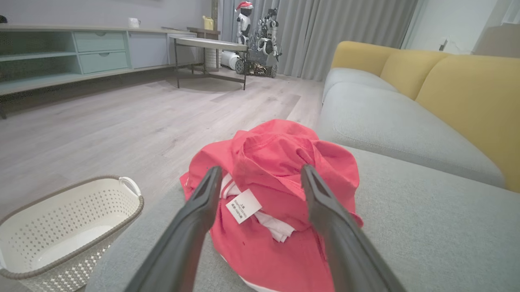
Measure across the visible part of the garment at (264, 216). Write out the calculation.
Real size: about 20.7 cm
Opposite edges: (239, 275), (303, 126)
Size in pixels = sqrt((303 - 239)^2 + (275 - 126)^2) = 162 px
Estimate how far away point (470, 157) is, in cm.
58.4
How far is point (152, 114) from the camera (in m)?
1.388
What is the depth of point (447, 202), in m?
0.318
